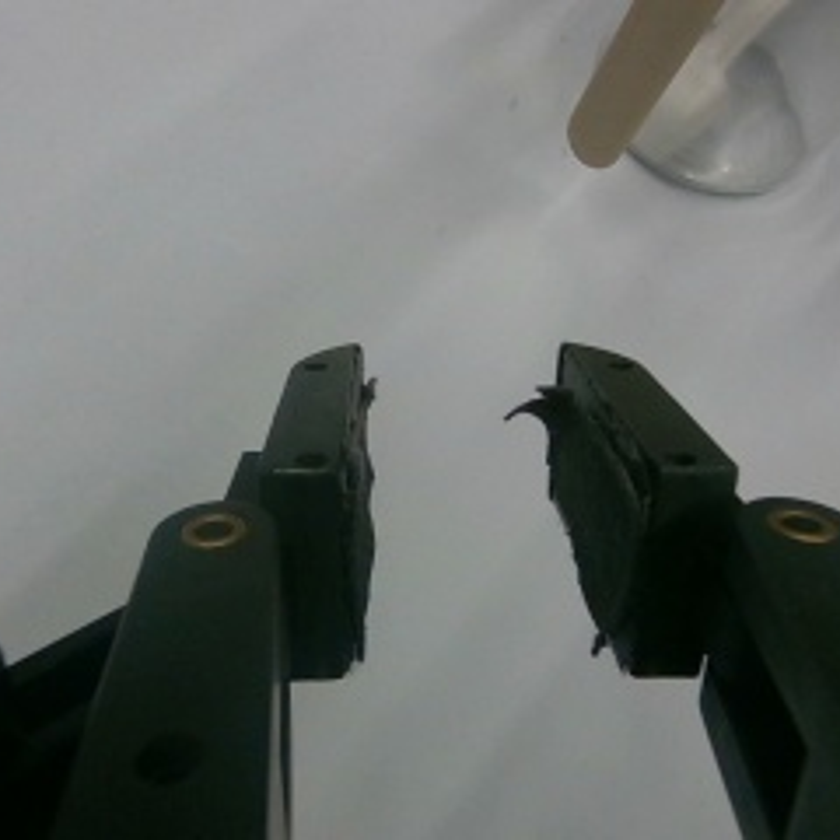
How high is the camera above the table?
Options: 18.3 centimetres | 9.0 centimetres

18.3 centimetres

